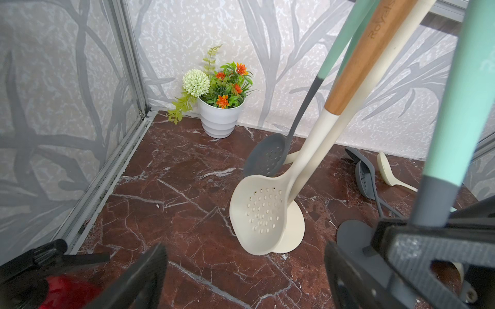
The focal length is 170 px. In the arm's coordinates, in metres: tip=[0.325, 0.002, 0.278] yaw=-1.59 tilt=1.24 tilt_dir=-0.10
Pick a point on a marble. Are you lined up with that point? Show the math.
Marble: at (167, 205)
Spot straight below the gripper: (210, 304)
Gap right in the picture ≈ -0.111 m
Gap up in the picture ≈ 0.152 m
Picture right, in the arm's axes = (cos(yaw), sin(yaw)) = (cos(-1.59), sin(-1.59)) = (-0.019, -1.000)
Picture up, in the arm's axes = (-sin(yaw), cos(yaw)) = (1.000, -0.019)
Move = gap right · picture right + gap up · picture up = -0.111 · (-0.019, -1.000) + 0.152 · (1.000, -0.019) = (0.154, 0.108) m
New position = tip + move = (0.325, 0.002) + (0.154, 0.108) = (0.479, 0.110) m
Distance to move = √(0.154² + 0.108²) = 0.188 m
Lined up (within 0.02 m)? 0.188 ≥ 0.02, so no
